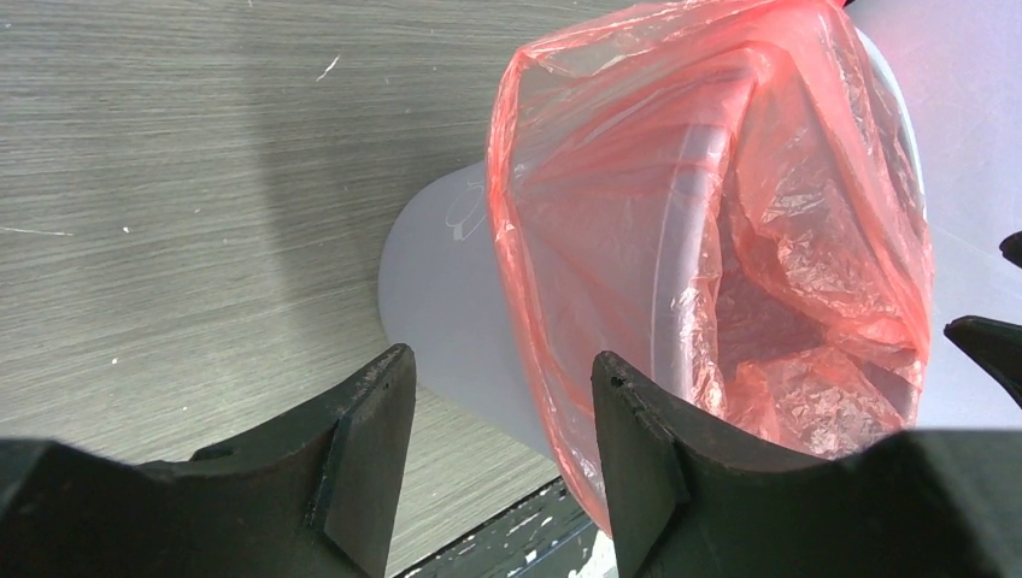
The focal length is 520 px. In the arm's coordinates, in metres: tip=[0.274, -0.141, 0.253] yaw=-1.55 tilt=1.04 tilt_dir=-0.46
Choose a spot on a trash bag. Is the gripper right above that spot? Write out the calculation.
Trash bag: pixel (704, 198)
Spot straight below the gripper: (281, 319)
Offset right in the image ~ 0.049 m
Offset up in the image ~ 0.046 m
Image right, in the arm's axes = (cos(yaw), sin(yaw)) = (cos(-1.55), sin(-1.55)) = (0.021, -1.000)
Image up, in the arm's axes = (-sin(yaw), cos(yaw)) = (1.000, 0.021)
Move = offset right * image right + offset up * image up = 0.049 * (0.021, -1.000) + 0.046 * (1.000, 0.021) = (0.047, -0.048) m
New position = tip + move = (0.274, -0.141) + (0.047, -0.048) = (0.321, -0.189) m
Distance to move = sqrt(0.047**2 + (-0.048)**2) = 0.067 m
Lined up (within 0.02 m)? 0.067 >= 0.02, so no
